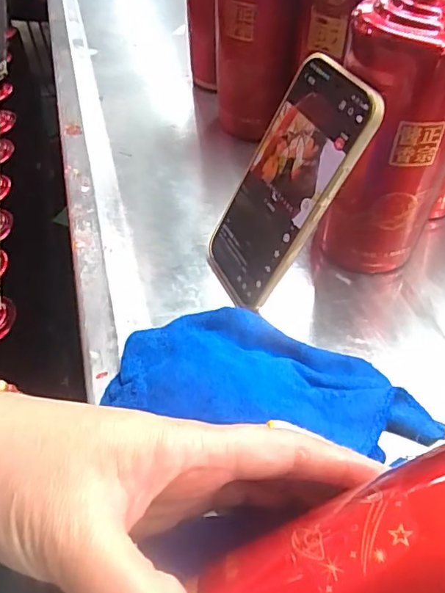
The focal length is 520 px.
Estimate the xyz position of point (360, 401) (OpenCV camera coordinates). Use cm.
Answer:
(8.0, 6.1, 30.1)

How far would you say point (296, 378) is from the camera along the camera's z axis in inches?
11.67

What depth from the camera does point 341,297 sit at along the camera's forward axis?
1.236ft

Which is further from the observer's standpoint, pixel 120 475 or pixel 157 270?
pixel 157 270

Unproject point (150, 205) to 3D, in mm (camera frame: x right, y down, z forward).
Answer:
(-63, -79, 458)

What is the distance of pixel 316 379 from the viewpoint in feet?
1.012

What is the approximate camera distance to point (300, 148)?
1.081 feet

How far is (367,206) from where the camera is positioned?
1.165ft

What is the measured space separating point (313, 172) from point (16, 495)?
24.1 centimetres

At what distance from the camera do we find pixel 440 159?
1.139 ft

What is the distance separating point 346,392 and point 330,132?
0.155 metres

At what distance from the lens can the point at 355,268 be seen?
1.284 ft

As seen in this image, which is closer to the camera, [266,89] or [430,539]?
[430,539]

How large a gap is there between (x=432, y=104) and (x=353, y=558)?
0.258m

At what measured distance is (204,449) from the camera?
7.39 inches

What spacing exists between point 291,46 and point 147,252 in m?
0.209

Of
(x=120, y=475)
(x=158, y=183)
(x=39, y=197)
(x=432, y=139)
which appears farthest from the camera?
(x=39, y=197)

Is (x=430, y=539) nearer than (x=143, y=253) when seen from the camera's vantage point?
Yes

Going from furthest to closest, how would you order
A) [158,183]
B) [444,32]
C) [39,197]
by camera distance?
1. [39,197]
2. [158,183]
3. [444,32]

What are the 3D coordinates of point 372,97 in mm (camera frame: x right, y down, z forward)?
(83, -110, 285)

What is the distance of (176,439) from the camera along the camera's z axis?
187mm

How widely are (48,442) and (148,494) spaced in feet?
0.125

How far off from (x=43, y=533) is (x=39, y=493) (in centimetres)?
1.2
